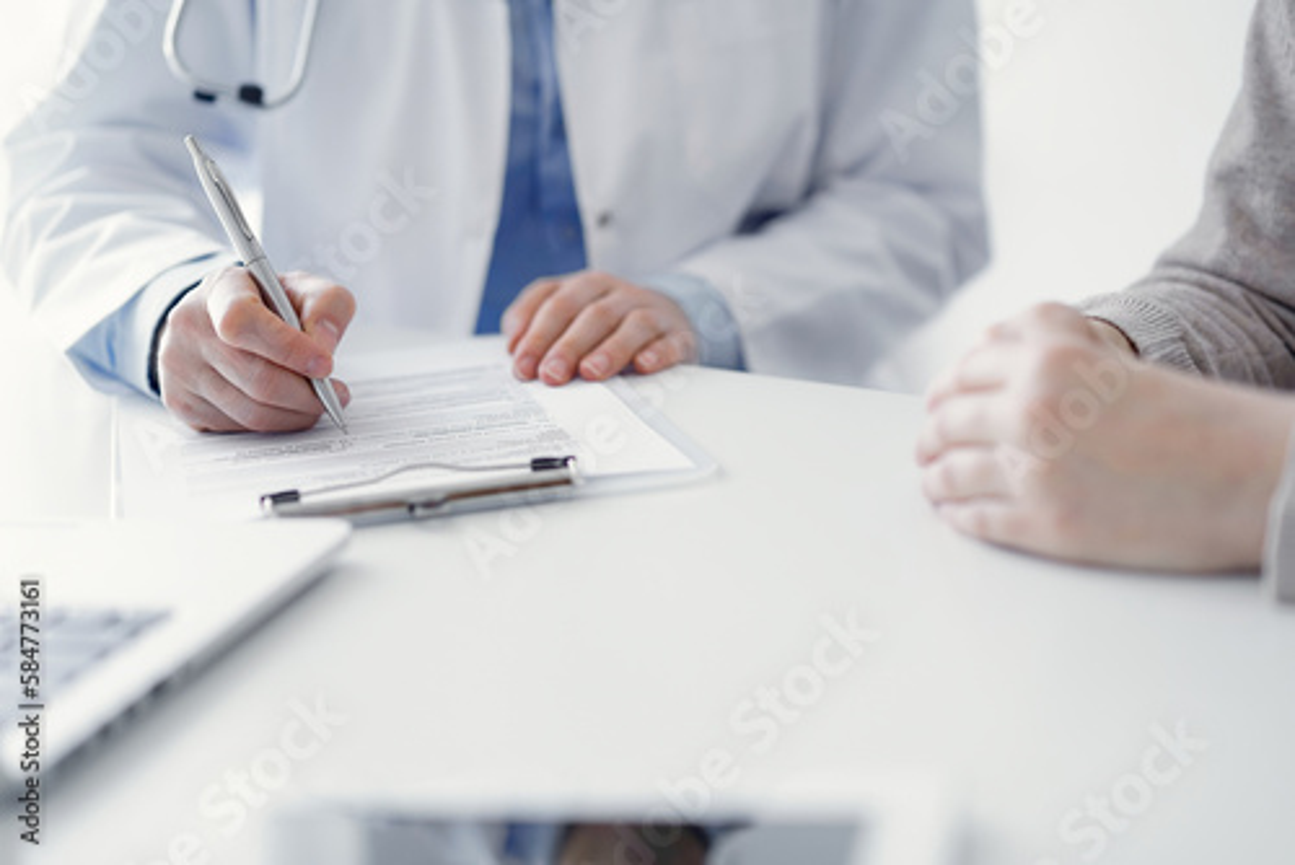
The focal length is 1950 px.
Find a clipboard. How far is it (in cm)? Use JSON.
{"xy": [410, 438], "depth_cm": 79.9}
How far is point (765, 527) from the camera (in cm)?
70.9
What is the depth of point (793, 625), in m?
0.64
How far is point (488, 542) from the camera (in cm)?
70.2
